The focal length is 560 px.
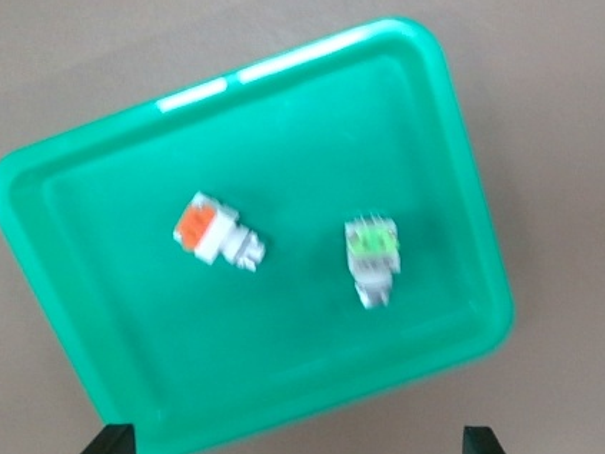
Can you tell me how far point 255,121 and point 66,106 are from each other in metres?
0.136

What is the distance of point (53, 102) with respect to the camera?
1.347 ft

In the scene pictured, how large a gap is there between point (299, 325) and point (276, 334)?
2.0 centimetres

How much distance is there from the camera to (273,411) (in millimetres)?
439

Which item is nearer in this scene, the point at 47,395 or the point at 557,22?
the point at 557,22

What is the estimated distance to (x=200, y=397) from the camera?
0.465 meters

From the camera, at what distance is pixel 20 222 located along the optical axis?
0.398 metres

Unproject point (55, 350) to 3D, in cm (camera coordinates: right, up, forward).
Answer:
(-19.9, -9.9, 45.6)

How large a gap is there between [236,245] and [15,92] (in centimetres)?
19.3

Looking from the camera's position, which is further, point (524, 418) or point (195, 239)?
point (524, 418)

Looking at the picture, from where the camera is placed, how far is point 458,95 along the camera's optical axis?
1.340 ft

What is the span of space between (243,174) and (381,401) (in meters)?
0.223

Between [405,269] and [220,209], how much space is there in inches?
6.00

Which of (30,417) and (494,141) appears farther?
(30,417)

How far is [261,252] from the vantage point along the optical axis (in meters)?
0.415

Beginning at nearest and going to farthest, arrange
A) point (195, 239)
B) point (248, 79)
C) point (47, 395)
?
point (248, 79) < point (195, 239) < point (47, 395)

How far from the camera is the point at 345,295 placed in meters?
0.445

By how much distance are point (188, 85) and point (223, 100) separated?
34mm

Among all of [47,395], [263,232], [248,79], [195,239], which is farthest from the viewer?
[47,395]

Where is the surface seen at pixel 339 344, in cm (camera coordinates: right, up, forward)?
(3.1, -9.6, 45.4)

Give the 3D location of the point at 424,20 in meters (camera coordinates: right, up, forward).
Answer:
(0.088, 0.149, 0.396)

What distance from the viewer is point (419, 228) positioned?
432mm

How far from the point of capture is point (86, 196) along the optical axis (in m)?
0.426
